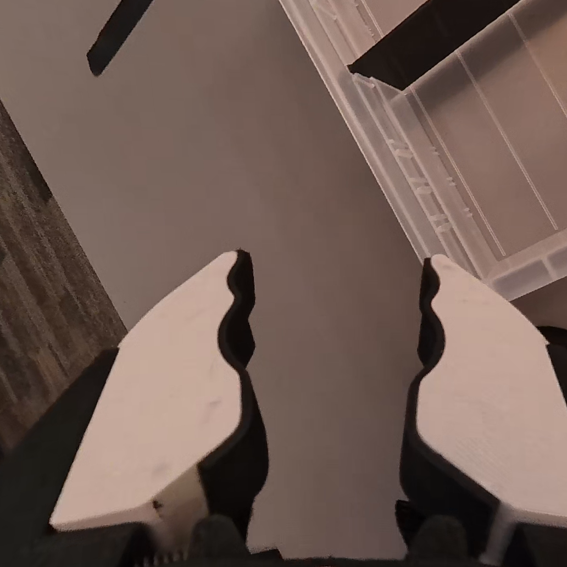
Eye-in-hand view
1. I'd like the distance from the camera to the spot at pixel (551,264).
About 221 millimetres
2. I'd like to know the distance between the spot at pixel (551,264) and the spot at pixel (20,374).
About 2331 millimetres
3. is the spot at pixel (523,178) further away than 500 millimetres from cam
Nope
